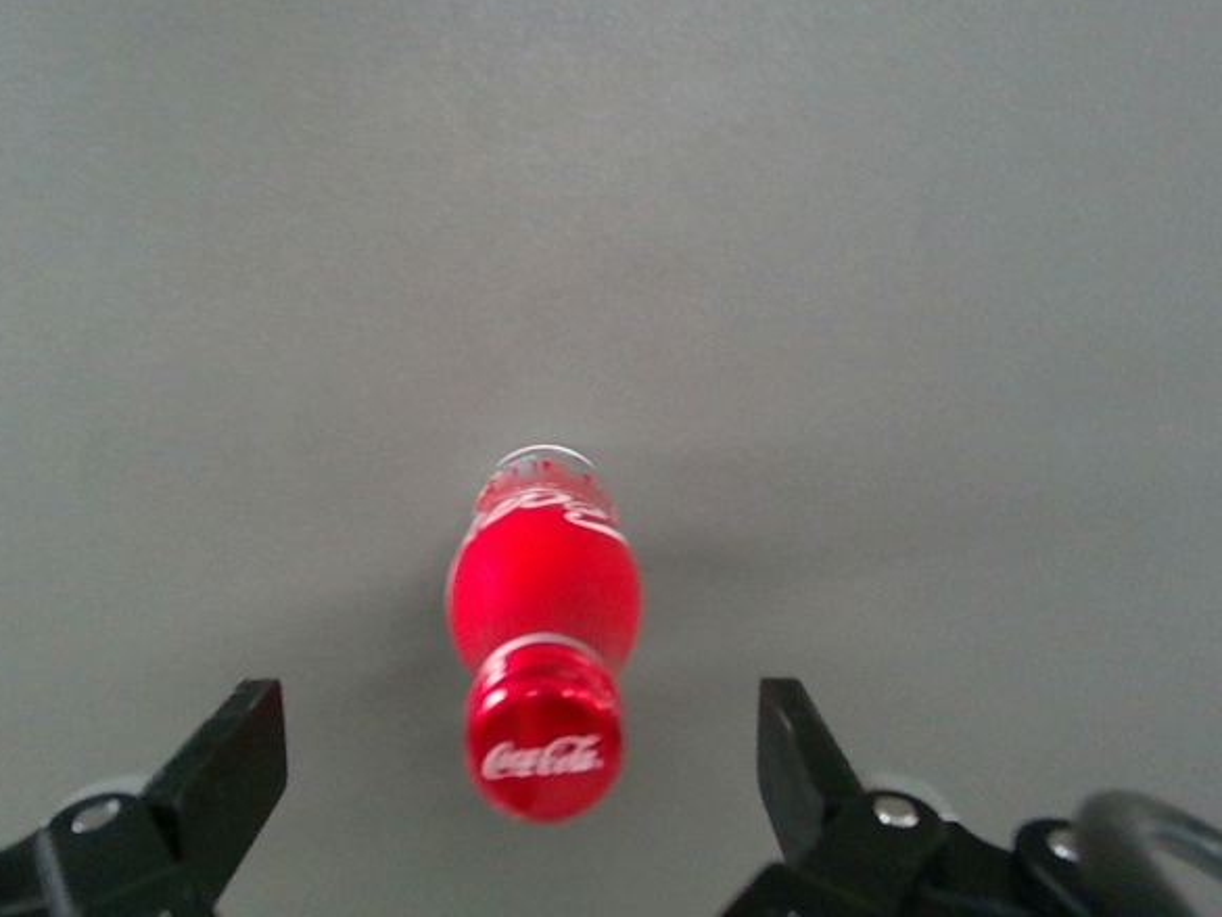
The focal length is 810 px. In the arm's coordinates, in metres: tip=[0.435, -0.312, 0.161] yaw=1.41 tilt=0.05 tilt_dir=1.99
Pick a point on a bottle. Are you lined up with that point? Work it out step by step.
Bottle: pixel (542, 588)
Going straight down, the gripper lands at: (512, 693)
Offset right in the image ≈ 0.006 m
Offset up in the image ≈ 0.013 m
Image right, in the arm's axes = (cos(yaw), sin(yaw)) = (cos(1.41), sin(1.41)) = (0.160, 0.987)
Image up, in the arm's axes = (-sin(yaw), cos(yaw)) = (-0.987, 0.160)
Move = offset right * image right + offset up * image up = 0.006 * (0.160, 0.987) + 0.013 * (-0.987, 0.160) = (-0.012, 0.008) m
Goal = tip + move = (0.435, -0.312) + (-0.012, 0.008) = (0.423, -0.304) m
Distance to move = sqrt((-0.012)^2 + 0.008^2) = 0.014 m
Lined up (within 0.02 m)? 0.014 < 0.02, so yes
